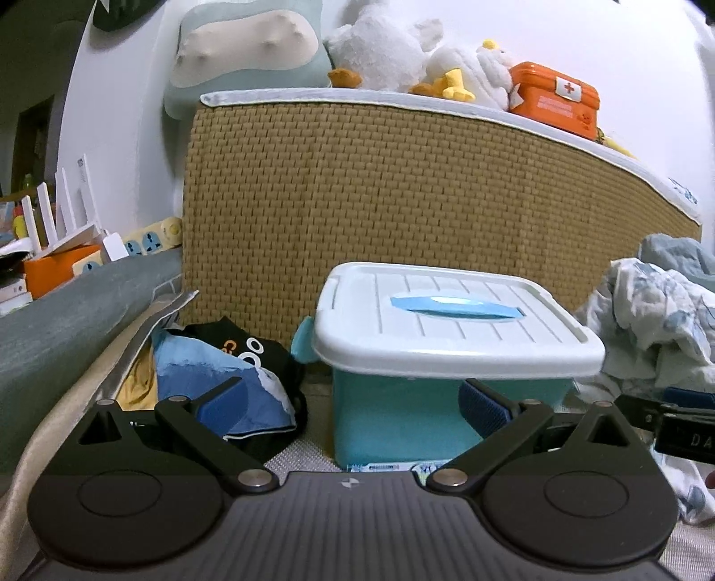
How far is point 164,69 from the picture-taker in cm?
45.7

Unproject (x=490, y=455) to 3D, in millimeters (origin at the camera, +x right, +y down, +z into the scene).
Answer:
(31, 35, 65)

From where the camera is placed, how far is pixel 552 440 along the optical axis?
0.256 feet

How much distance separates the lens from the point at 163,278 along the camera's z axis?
412 mm

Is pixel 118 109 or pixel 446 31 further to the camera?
pixel 446 31

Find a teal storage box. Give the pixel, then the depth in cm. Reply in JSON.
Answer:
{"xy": [402, 419], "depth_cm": 26.9}

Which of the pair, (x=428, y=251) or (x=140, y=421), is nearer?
(x=140, y=421)

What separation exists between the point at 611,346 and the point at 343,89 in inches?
21.29

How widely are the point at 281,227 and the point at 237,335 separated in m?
0.167

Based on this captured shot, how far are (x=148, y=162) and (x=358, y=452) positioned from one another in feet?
1.946

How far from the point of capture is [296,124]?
0.437 metres

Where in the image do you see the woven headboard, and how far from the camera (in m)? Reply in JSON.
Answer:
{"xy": [402, 201], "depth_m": 0.469}

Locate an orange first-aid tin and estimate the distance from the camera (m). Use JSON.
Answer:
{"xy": [554, 101], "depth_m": 0.458}

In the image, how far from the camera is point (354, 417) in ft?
0.889

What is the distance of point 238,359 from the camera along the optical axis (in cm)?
37.3

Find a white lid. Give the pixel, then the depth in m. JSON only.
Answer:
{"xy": [451, 317], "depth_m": 0.289}

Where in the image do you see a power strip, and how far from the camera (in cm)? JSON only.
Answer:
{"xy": [151, 239], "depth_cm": 49.7}

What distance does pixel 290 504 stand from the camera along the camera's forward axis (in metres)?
0.051

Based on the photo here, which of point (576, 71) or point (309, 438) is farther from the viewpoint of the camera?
point (576, 71)

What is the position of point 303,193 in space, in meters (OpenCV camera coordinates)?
(-0.072, -0.153, 0.462)

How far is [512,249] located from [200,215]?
1.608 feet

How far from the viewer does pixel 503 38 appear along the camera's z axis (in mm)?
505
